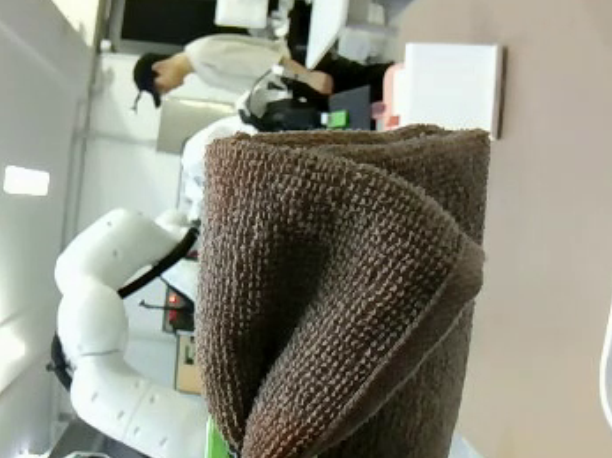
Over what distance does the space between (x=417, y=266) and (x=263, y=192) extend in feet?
0.104

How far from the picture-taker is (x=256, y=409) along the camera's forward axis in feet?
0.387

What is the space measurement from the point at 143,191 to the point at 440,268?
5.387 meters

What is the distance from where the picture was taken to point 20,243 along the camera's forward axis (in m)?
4.206

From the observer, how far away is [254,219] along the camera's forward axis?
0.396 feet

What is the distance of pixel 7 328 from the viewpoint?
400.0 centimetres

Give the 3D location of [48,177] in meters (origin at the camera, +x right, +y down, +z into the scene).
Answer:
(-1.975, -0.416, 4.689)

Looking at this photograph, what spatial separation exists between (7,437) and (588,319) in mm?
4442

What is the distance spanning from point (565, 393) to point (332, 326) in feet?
1.492

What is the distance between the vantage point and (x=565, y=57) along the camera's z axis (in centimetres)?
55.5

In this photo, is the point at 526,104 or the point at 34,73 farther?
the point at 34,73

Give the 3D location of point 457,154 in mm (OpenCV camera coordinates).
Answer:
(34, -17, 142)

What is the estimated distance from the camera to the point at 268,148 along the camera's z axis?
12.1cm

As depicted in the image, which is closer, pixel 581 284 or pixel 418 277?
pixel 418 277

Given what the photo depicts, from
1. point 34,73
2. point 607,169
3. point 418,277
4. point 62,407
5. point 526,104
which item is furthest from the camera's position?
point 62,407

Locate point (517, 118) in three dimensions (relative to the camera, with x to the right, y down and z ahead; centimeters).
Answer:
(22.4, -11.6, 64.9)

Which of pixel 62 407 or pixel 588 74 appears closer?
pixel 588 74

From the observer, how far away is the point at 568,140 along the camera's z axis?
0.544 m

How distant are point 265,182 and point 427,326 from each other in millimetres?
40

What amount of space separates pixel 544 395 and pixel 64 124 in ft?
16.404

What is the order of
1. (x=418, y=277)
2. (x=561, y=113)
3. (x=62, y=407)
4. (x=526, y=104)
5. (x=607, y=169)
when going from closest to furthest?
(x=418, y=277) < (x=607, y=169) < (x=561, y=113) < (x=526, y=104) < (x=62, y=407)

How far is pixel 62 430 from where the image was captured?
4911 millimetres

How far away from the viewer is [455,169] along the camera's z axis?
142 mm
